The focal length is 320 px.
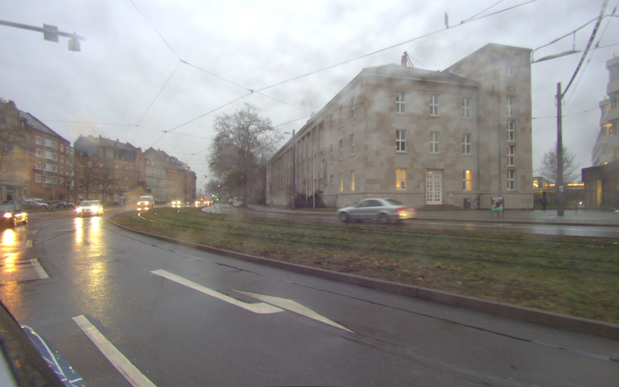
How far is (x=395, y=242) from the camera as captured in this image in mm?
9952

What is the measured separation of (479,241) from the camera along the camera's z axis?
32.5 feet

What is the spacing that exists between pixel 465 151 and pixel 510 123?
16.4 ft

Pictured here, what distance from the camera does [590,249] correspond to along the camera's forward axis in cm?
827

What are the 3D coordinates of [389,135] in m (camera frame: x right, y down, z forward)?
(7.81, -5.06, 29.49)

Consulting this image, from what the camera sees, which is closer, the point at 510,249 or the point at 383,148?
the point at 510,249

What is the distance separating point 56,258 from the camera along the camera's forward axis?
330 inches

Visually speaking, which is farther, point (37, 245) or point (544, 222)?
point (544, 222)

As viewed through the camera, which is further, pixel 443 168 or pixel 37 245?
pixel 443 168

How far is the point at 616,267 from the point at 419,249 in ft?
12.1

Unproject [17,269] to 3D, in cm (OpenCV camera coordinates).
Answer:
(-628, 164, 703)

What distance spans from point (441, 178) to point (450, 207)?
9.93ft

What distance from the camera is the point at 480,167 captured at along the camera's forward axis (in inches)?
1241

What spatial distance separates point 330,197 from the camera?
38100 millimetres

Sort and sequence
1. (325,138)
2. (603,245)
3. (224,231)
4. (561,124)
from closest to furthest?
(603,245), (224,231), (561,124), (325,138)

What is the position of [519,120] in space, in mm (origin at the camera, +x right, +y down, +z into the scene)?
(20785, -6815, 31169)

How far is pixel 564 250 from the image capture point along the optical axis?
8240 millimetres

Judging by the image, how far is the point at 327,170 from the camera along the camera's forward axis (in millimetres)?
39734

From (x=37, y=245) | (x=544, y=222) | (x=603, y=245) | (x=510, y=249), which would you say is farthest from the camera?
(x=544, y=222)

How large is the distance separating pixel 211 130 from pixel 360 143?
29106mm

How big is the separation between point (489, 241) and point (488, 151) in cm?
2455

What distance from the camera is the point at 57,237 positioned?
1357 cm

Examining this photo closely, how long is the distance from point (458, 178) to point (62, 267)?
31.5 metres
